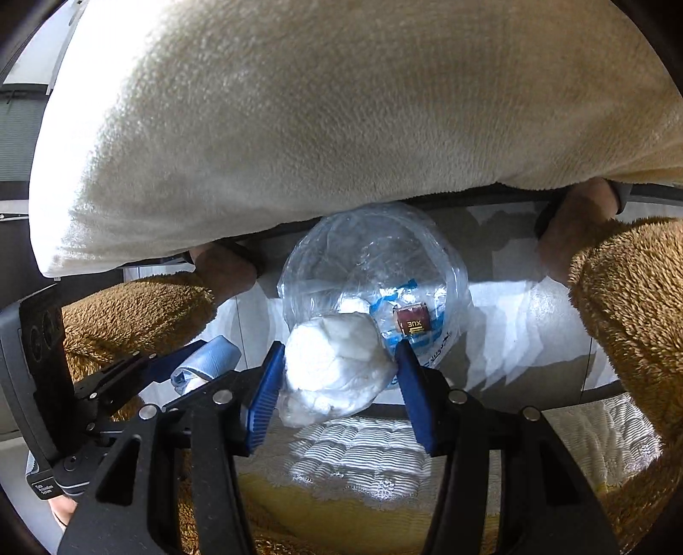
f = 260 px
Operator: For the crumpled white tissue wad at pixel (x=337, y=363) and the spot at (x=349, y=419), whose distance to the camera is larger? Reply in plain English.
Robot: Of the crumpled white tissue wad at pixel (x=337, y=363) and the spot at (x=349, y=419), the one farther from the camera is the spot at (x=349, y=419).
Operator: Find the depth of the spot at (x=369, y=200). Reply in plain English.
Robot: From the viewpoint of this photo, the spot at (x=369, y=200) is 13.9 centimeters away.
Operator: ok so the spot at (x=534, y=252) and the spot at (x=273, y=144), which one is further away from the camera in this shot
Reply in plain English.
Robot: For the spot at (x=534, y=252) versus the spot at (x=273, y=144), the deeper object is the spot at (x=534, y=252).
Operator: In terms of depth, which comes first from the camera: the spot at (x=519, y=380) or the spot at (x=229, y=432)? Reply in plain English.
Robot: Comparing the spot at (x=519, y=380) with the spot at (x=229, y=432), the nearer to the camera is the spot at (x=229, y=432).
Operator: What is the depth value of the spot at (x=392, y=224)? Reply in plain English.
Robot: The distance from the camera to the spot at (x=392, y=224) is 40.3 centimeters.
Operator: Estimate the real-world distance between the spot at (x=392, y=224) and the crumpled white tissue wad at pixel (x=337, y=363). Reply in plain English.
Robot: Measured point to point, the spot at (x=392, y=224) and the crumpled white tissue wad at pixel (x=337, y=363) are 34.0 centimeters apart.
